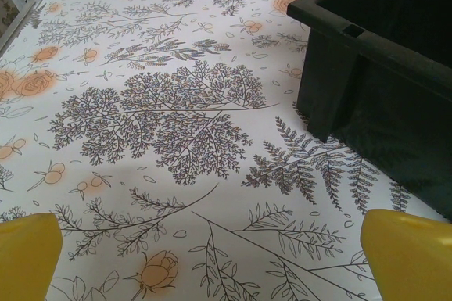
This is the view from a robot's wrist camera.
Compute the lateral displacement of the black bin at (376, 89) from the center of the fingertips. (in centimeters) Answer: right: 7.8 cm
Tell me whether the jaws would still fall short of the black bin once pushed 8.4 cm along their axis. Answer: no
